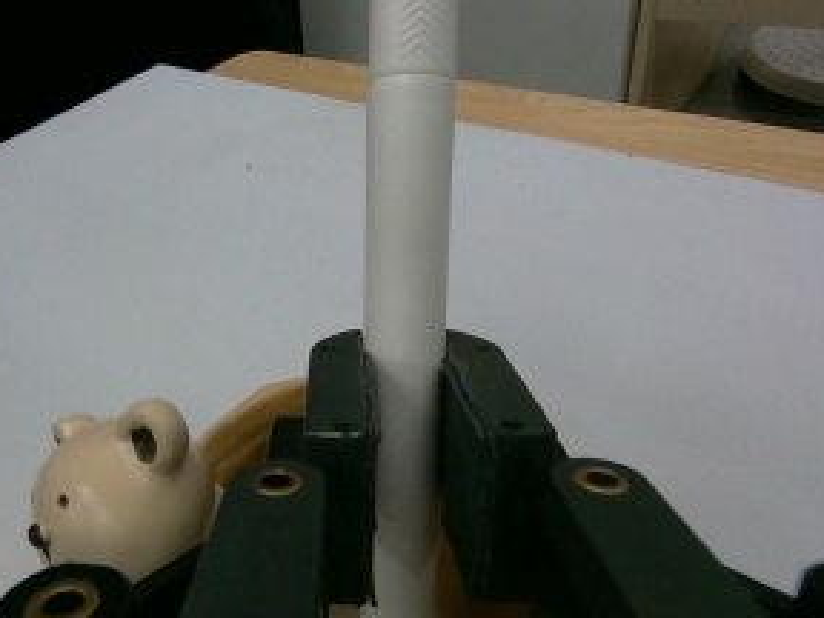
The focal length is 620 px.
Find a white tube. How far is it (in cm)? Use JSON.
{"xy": [410, 107], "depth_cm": 8.8}
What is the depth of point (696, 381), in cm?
20.4
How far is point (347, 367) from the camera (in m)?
0.093
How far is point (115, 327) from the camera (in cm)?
27.6
